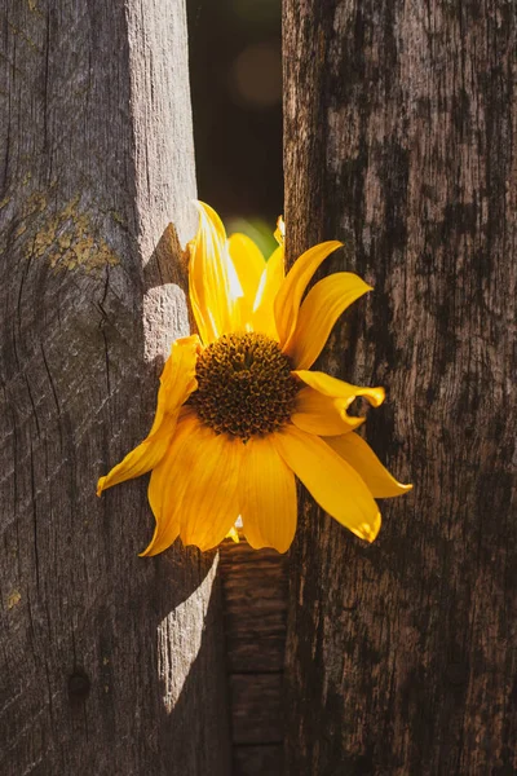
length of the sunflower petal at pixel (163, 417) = 55 mm
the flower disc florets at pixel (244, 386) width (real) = 33 mm
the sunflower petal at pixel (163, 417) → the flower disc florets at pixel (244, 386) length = 31 mm
